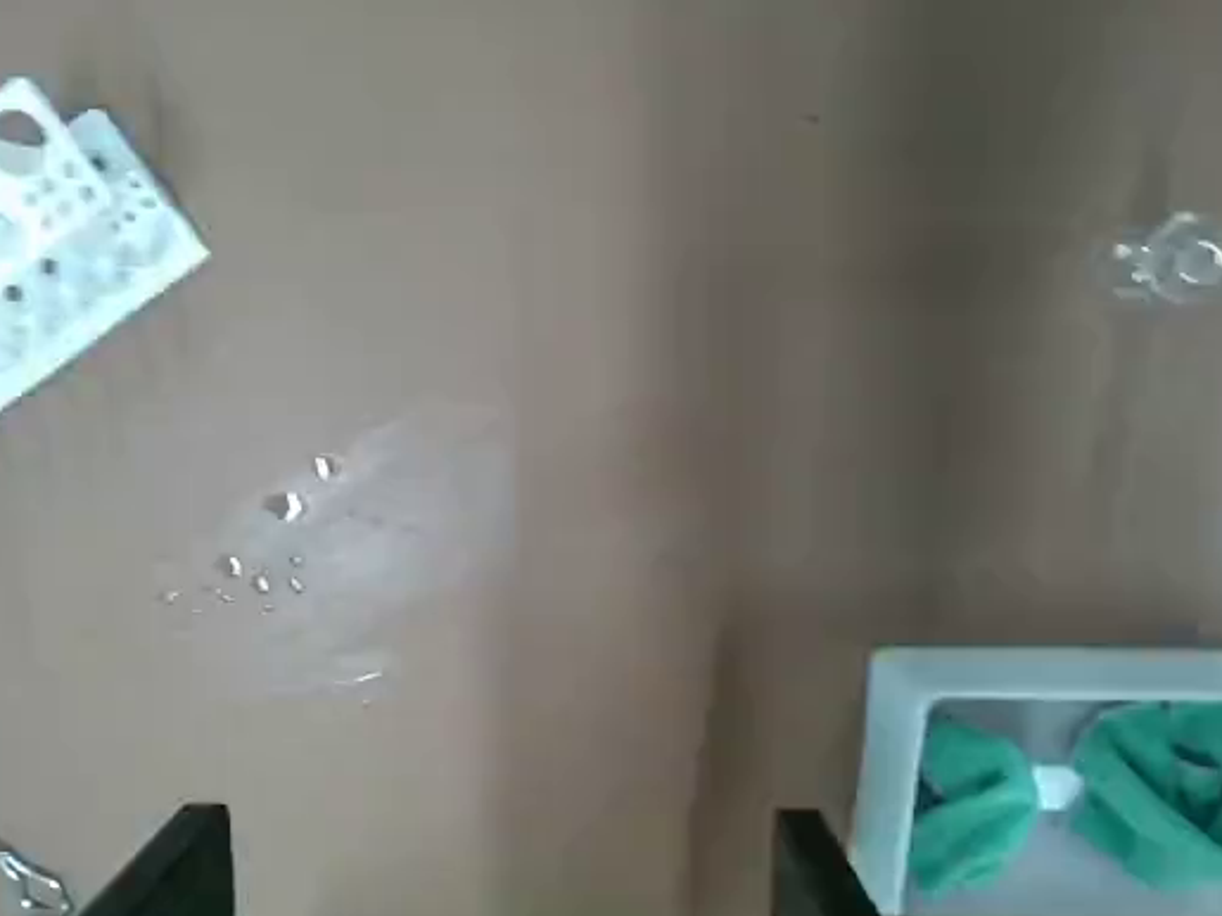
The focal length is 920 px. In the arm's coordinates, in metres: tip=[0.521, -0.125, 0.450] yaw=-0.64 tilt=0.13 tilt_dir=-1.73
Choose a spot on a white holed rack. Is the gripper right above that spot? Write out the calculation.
White holed rack: at (22, 236)
Where the gripper would land: (513, 433)
Gap right in the image ≈ -0.245 m
Gap up in the image ≈ 0.119 m
Image right, in the arm's axes = (cos(yaw), sin(yaw)) = (cos(-0.64), sin(-0.64)) = (0.802, -0.597)
Image up, in the arm's axes = (-sin(yaw), cos(yaw)) = (0.597, 0.802)
Move = gap right × image right + gap up × image up = -0.245 × (0.802, -0.597) + 0.119 × (0.597, 0.802) = (-0.125, 0.242) m
Goal = tip + move = (0.521, -0.125) + (-0.125, 0.242) = (0.396, 0.117) m
Length of the move = √((-0.125)² + 0.242²) = 0.272 m
Lined up (within 0.02 m)? 0.272 ≥ 0.02, so no
